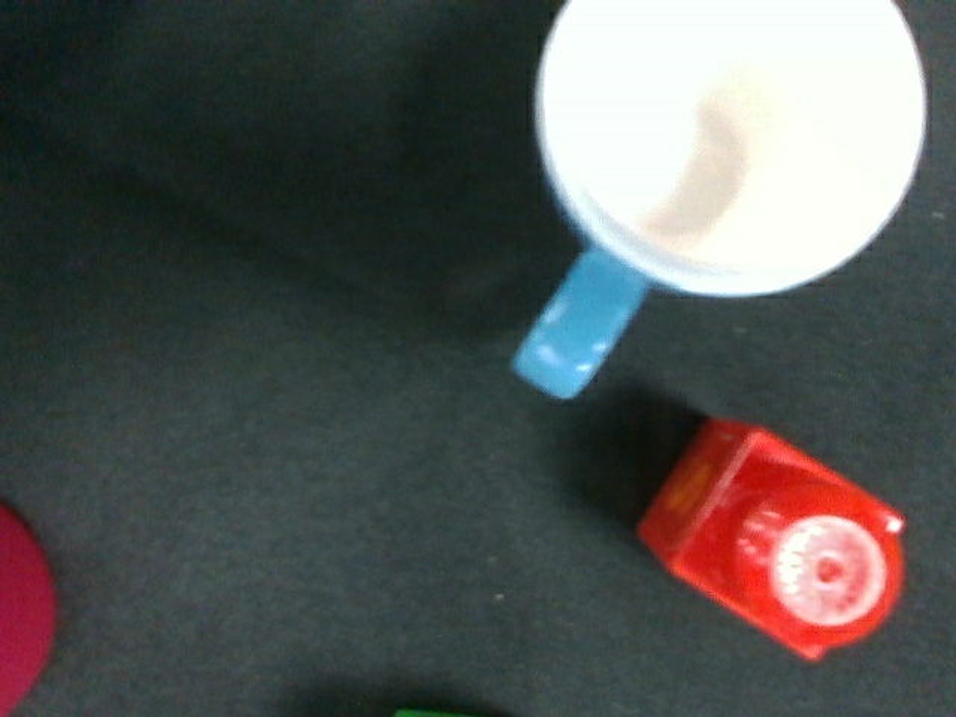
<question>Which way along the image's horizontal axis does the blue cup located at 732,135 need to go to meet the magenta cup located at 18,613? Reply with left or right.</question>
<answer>Left</answer>
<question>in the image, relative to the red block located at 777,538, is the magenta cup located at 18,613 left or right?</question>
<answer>Left</answer>
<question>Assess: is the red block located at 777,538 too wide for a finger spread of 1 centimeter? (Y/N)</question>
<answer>Y</answer>
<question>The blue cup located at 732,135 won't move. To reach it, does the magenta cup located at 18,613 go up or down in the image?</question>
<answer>Up</answer>
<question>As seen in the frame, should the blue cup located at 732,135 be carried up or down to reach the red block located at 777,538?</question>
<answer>Down</answer>
